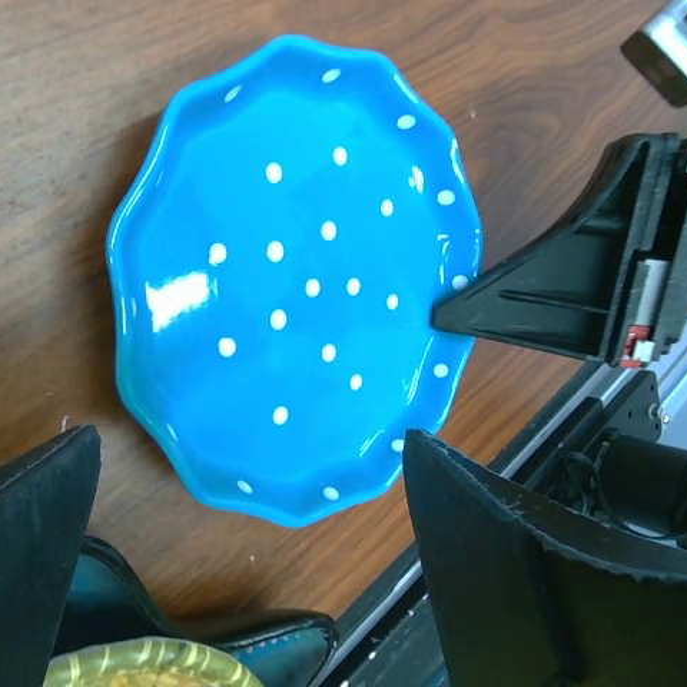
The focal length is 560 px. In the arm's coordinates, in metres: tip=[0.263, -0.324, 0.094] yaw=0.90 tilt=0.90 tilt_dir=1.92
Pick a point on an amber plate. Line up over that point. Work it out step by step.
Amber plate: pixel (145, 666)
Where the gripper would land: (157, 399)
Offset right in the picture ~ -0.016 m
Offset up in the picture ~ -0.083 m
Picture right, in the arm's axes = (cos(yaw), sin(yaw)) = (cos(0.90), sin(0.90)) = (0.622, 0.783)
Picture up, in the arm's axes = (-sin(yaw), cos(yaw)) = (-0.783, 0.622)
Move = offset right * picture right + offset up * picture up = -0.016 * (0.622, 0.783) + (-0.083) * (-0.783, 0.622) = (0.055, -0.064) m
New position = tip + move = (0.263, -0.324) + (0.055, -0.064) = (0.318, -0.388) m
Length of the move = sqrt(0.055**2 + (-0.064)**2) = 0.084 m
Lined up before the move (within 0.02 m)? 0.084 >= 0.02, so no
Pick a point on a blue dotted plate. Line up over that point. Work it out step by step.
Blue dotted plate: pixel (294, 274)
Where the gripper would land: (157, 399)
Offset right in the picture ~ 0.063 m
Offset up in the picture ~ 0.046 m
Picture right, in the arm's axes = (cos(yaw), sin(yaw)) = (cos(0.90), sin(0.90)) = (0.622, 0.783)
Picture up, in the arm's axes = (-sin(yaw), cos(yaw)) = (-0.783, 0.622)
Move = offset right * picture right + offset up * picture up = 0.063 * (0.622, 0.783) + 0.046 * (-0.783, 0.622) = (0.003, 0.078) m
New position = tip + move = (0.263, -0.324) + (0.003, 0.078) = (0.266, -0.246) m
Length of the move = sqrt(0.003**2 + 0.078**2) = 0.078 m
Lined up before the move (within 0.02 m)? 0.078 >= 0.02, so no
